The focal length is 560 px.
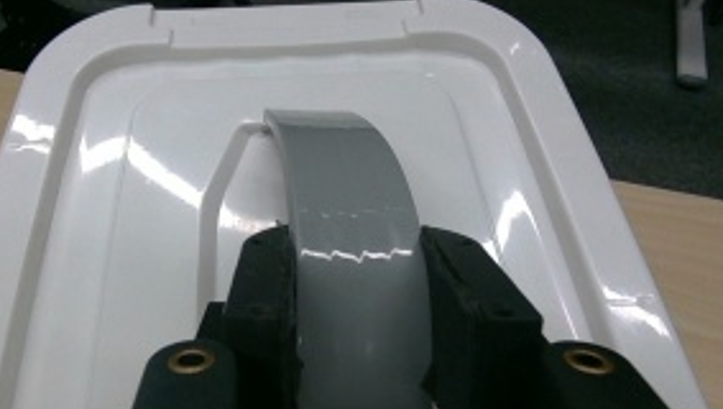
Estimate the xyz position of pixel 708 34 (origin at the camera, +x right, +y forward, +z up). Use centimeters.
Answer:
(103.5, 179.2, 50.7)

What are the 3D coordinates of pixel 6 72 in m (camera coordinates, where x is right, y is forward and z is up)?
(-0.329, 0.491, 0.123)

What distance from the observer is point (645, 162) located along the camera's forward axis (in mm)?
1409

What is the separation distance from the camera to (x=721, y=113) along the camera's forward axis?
1.548m

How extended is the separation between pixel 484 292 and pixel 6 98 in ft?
1.709

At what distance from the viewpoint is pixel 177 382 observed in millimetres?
62

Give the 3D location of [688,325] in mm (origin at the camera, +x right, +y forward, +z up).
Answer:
(201, 358, -76)

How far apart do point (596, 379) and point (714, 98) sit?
1797 millimetres

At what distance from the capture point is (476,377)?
73 mm

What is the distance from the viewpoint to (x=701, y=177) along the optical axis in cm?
138.8

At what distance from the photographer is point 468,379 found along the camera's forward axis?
75mm

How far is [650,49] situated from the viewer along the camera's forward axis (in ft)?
5.652

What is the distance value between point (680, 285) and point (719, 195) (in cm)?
115.3

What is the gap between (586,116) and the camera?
4.955ft

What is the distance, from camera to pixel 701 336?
35.4 centimetres

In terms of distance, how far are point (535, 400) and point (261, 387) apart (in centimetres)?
3.5
